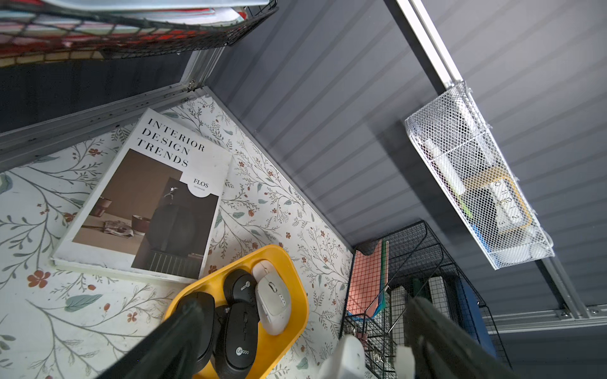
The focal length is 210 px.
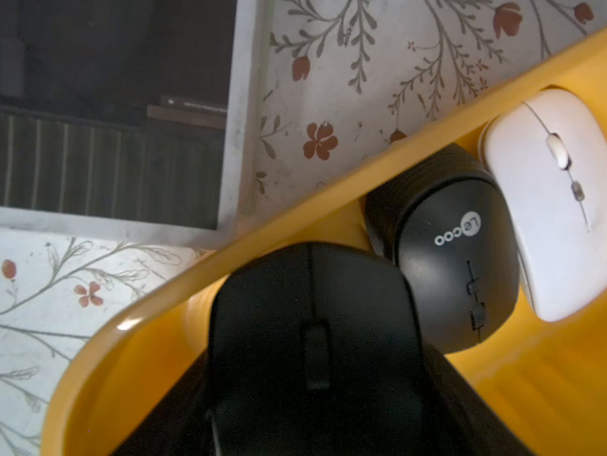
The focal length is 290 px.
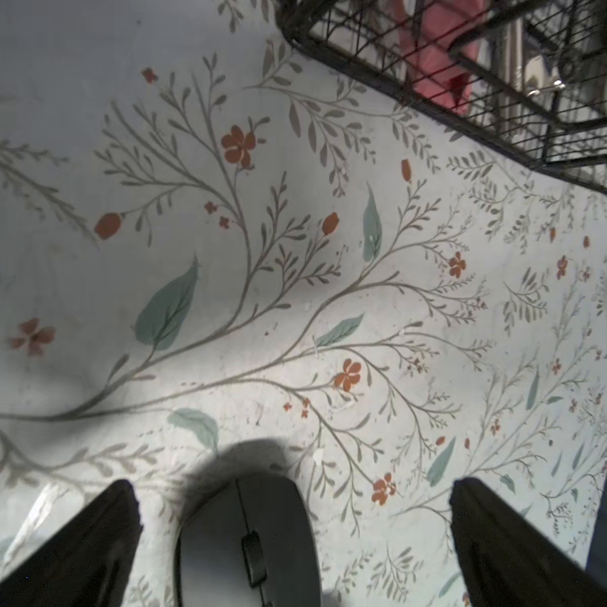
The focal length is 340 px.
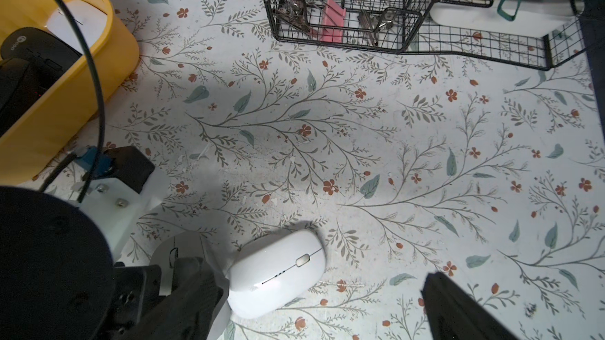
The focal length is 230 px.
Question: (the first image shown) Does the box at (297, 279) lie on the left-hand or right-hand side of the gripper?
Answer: To reach the box at (297, 279), the hand has to go left.

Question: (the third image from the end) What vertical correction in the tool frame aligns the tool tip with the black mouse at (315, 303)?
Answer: In tool coordinates, the vertical delta from the gripper's pointing axis to the black mouse at (315, 303) is 0.03 m up.

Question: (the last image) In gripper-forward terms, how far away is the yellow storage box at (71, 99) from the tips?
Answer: Along the gripper's pointing direction, the yellow storage box at (71, 99) lies ahead of the fingertips by 0.19 m.

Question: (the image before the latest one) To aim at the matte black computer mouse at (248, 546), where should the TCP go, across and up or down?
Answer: Depth aside, aligning with the matte black computer mouse at (248, 546) needs a move of 0.02 m left and 0.04 m down.

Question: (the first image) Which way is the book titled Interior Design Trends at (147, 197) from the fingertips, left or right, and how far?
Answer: The horizontal offset in the image from the tool tip to the book titled Interior Design Trends at (147, 197) is 0.25 m left.

